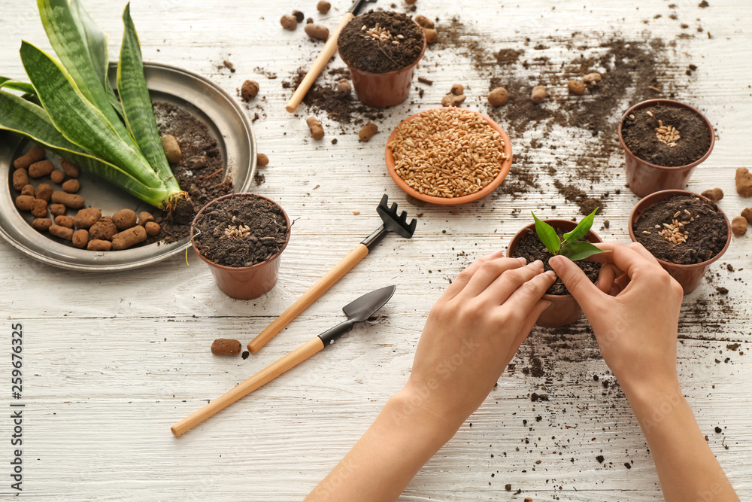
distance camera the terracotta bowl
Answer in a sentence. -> It's about 65.6 centimeters away.
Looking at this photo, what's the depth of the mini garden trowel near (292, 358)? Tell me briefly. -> 59.4 centimeters from the camera.
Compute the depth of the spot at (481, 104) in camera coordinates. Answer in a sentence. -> Its depth is about 72.6 centimeters.
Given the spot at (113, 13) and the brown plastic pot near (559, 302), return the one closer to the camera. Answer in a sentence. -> The brown plastic pot near (559, 302) is in front.
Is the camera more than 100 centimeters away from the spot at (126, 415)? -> No
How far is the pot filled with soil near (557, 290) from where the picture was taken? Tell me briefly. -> Looks like 56.4 centimeters.
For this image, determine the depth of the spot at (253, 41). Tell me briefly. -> 76.8 centimeters, roughly.
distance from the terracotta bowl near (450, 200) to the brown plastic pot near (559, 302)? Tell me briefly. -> About 13.8 centimeters apart.
